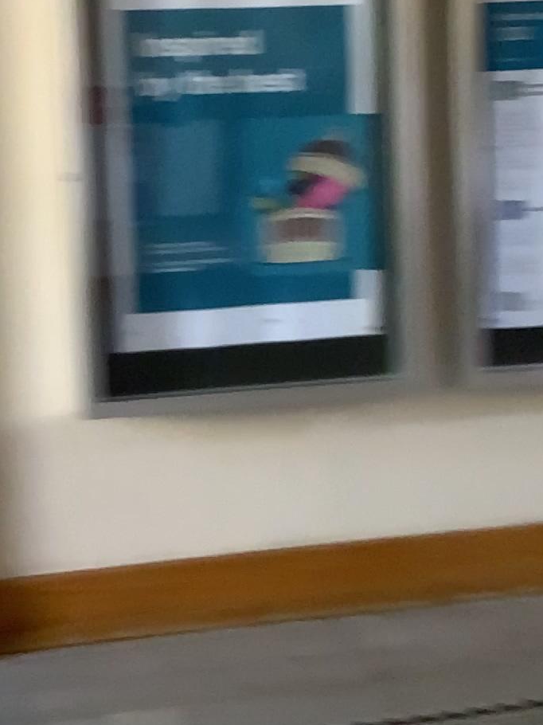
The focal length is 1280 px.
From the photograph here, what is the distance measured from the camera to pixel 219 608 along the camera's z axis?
419 centimetres

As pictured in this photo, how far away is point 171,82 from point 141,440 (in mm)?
1137

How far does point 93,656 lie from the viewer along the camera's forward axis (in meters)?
3.94

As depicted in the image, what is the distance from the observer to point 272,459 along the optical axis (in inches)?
167

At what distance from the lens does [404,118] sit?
412 centimetres

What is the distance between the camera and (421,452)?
4.39 m

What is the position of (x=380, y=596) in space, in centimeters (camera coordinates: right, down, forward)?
(35, 76, 436)

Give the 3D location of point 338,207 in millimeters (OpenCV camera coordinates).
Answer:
(213, -491, 4073)

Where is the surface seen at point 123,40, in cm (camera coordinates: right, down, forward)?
(-44, -97, 376)

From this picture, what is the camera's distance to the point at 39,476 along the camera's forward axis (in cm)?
401

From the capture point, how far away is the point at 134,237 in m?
3.88

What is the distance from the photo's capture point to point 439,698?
144 inches

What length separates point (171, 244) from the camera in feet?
12.9
